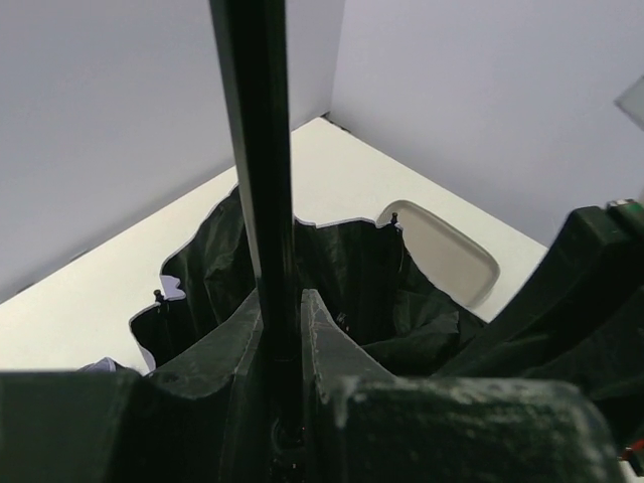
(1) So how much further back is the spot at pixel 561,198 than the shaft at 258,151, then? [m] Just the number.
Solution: 0.613
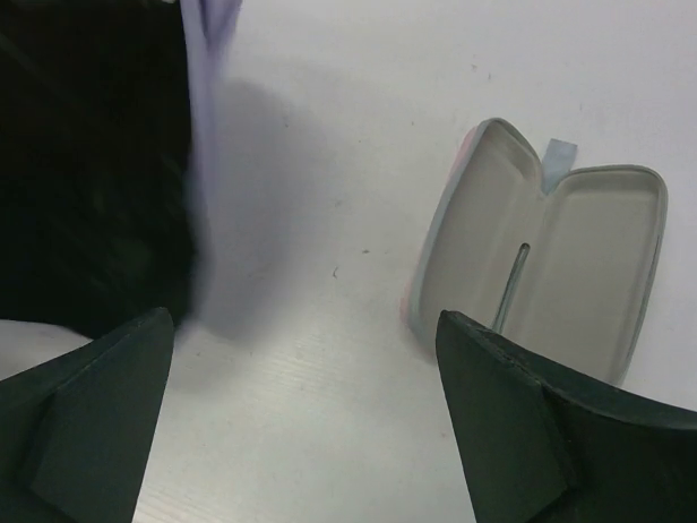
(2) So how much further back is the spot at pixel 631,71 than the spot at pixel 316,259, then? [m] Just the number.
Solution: 0.060
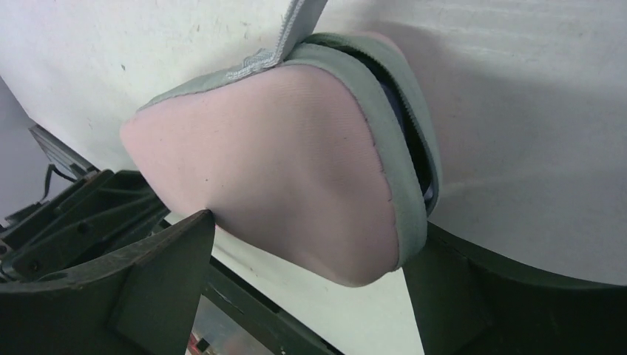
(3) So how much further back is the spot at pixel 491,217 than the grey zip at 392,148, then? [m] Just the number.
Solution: 0.039
